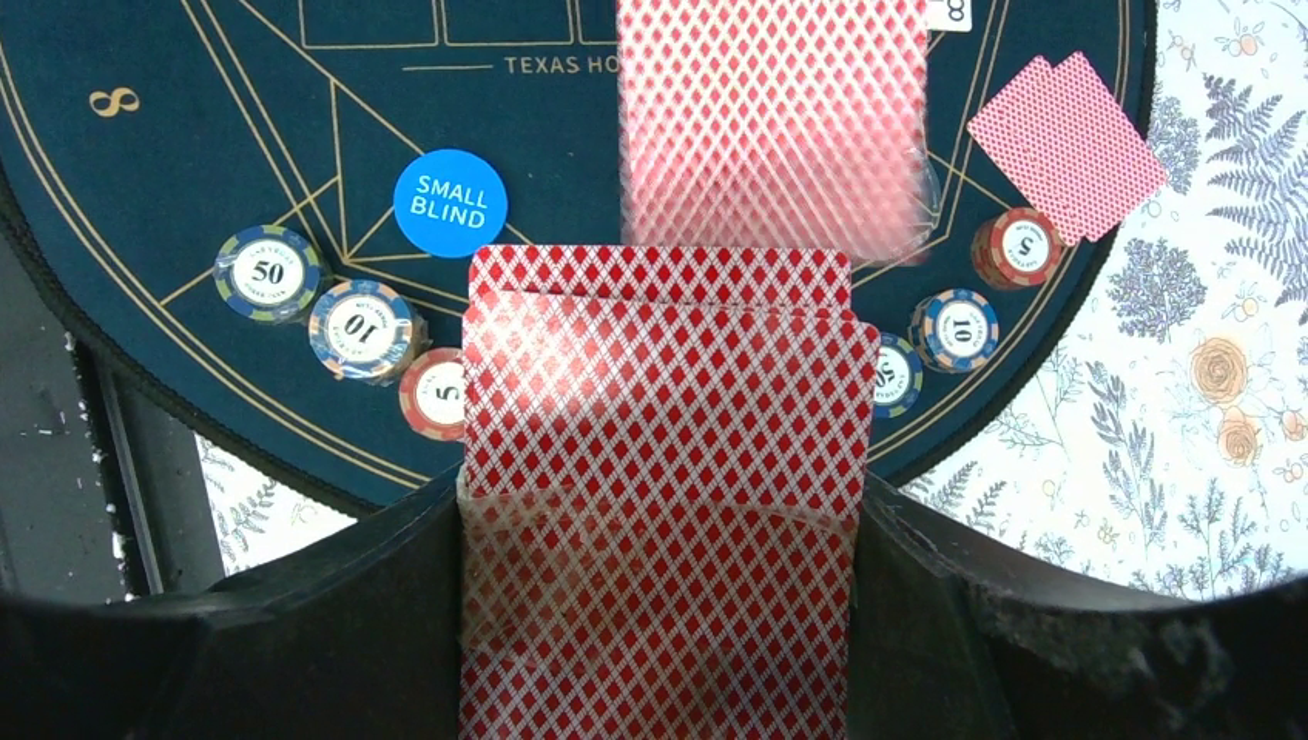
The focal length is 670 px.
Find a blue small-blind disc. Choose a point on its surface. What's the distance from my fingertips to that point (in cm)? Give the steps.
Where the fingertips would meet: pixel (656, 459), depth: about 14.9 cm
Blue small-blind disc: pixel (449, 204), depth: about 30.2 cm
Forward = object depth - fingertip depth = 30.2 - 14.9 = 15.3 cm
Right of the fingertips: about -9.5 cm
Down from the fingertips: about -9.7 cm
Straight-line distance = sqrt(forward^2 + right^2 + down^2) = sqrt(15.3^2 + (-9.5)^2 + (-9.7)^2) = 20.5 cm
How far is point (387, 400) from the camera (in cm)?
29.8
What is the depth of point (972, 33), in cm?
35.3
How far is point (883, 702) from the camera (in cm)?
3.0
